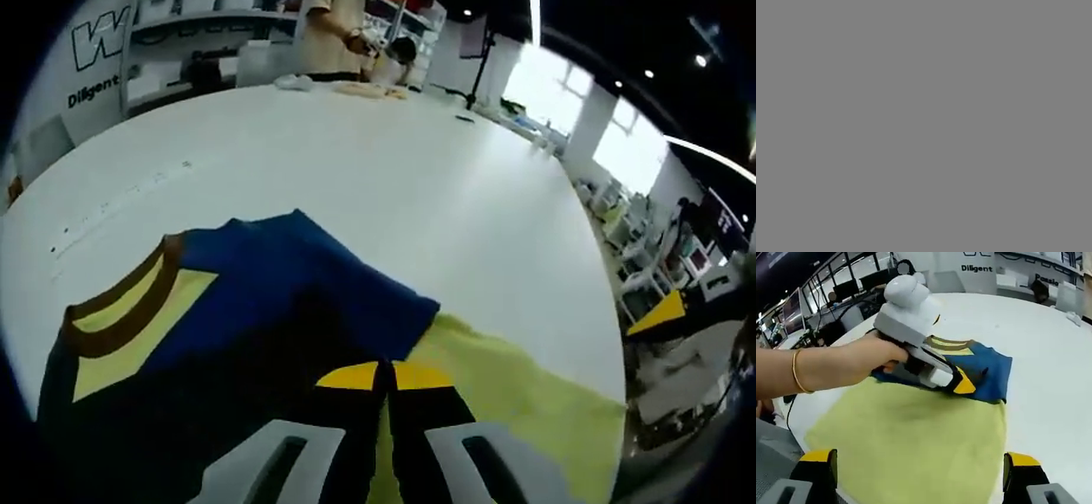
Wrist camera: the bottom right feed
### What's the distance from my viewpoint to the yellow-green cloth template at 916,455?
A. 194mm B. 329mm
A

### In three-dimensional space, how far apart are the yellow-green cloth template at 916,455 and the spot at 855,280?
A. 3310mm B. 5699mm
A

### Could you check which is nearer to the camera, the spot at 953,286 or the spot at 1012,443?
A. the spot at 953,286 B. the spot at 1012,443
B

### Depth comparison between the spot at 850,451 and the spot at 988,365: which is farther?
A. the spot at 850,451 B. the spot at 988,365
B

